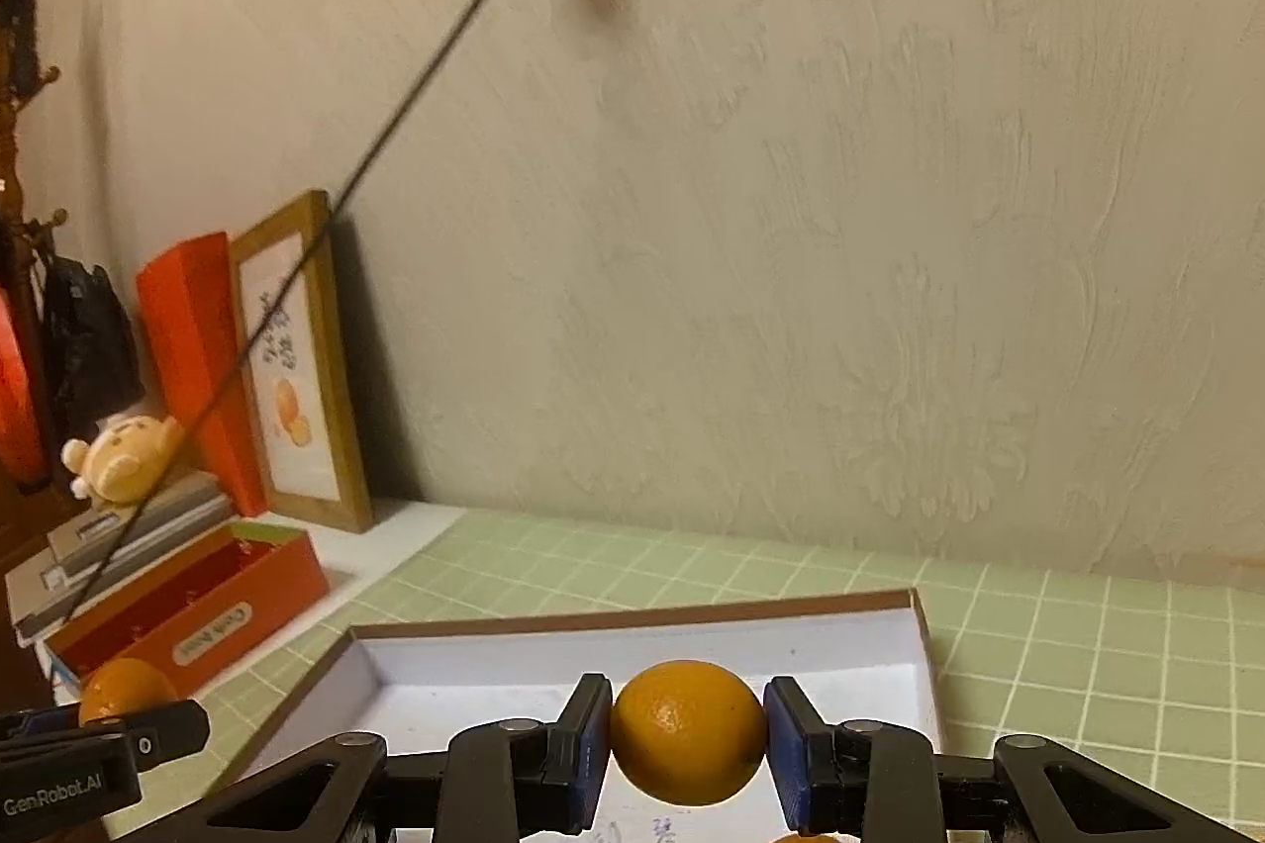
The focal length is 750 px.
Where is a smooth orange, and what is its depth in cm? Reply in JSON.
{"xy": [687, 722], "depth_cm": 12.2}
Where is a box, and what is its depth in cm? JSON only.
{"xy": [197, 610], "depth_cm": 47.0}
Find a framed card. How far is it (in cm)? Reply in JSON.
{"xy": [302, 423], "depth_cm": 72.3}
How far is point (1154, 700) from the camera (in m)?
0.292
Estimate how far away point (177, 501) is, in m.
0.785
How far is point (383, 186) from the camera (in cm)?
60.4
